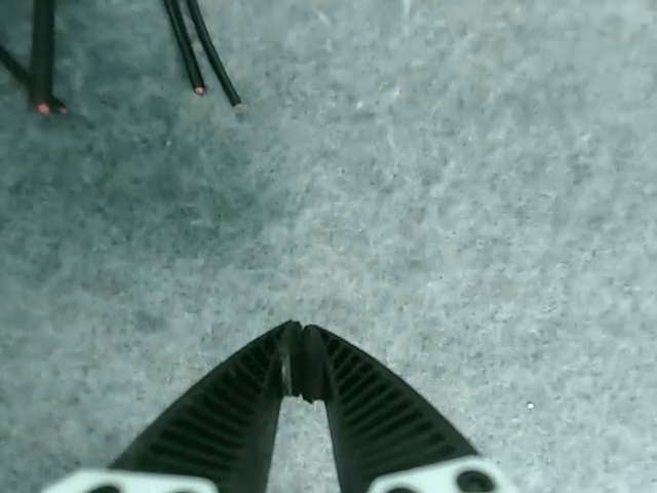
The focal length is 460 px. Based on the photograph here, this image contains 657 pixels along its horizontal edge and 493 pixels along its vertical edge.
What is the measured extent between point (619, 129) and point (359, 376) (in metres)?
0.13

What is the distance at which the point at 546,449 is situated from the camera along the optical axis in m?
0.18

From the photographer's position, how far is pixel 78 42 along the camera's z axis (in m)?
0.15

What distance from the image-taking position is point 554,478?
180 mm

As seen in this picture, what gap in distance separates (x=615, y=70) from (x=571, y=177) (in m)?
0.04

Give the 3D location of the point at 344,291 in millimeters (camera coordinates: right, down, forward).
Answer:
(1, 16, 166)

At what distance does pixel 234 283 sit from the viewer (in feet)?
0.54

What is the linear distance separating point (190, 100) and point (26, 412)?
12.5cm

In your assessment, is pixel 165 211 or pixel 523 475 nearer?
pixel 165 211

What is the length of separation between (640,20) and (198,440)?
0.19 metres

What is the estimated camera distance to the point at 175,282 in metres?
0.16

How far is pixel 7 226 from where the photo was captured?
157 mm

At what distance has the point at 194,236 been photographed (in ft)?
0.53

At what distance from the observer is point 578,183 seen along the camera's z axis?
16.5cm

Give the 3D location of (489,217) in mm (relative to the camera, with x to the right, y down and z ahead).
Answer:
(53, -11, 165)

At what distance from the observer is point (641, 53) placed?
0.16m

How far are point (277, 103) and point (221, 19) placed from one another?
32mm

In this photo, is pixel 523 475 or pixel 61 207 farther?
pixel 523 475

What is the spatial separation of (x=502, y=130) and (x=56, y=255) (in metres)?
0.16

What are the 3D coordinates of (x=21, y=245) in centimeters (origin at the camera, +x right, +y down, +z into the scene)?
(-10.9, -0.1, 15.8)
